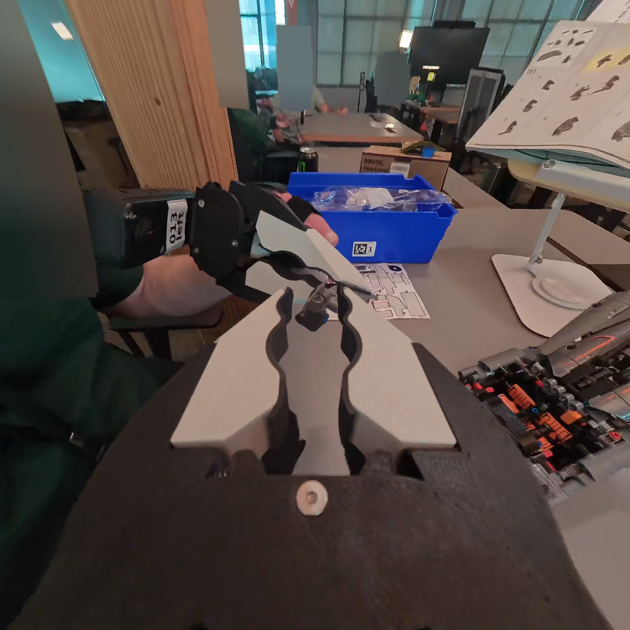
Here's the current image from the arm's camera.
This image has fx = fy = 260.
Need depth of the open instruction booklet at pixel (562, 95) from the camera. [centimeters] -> 37.3 centimeters
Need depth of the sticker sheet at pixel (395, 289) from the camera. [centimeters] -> 44.4 centimeters
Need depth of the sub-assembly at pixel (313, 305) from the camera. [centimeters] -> 15.4 centimeters
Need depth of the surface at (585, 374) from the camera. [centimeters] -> 24.2 centimeters
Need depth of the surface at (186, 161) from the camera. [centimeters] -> 54.1 centimeters
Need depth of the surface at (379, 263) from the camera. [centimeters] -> 49.8 centimeters
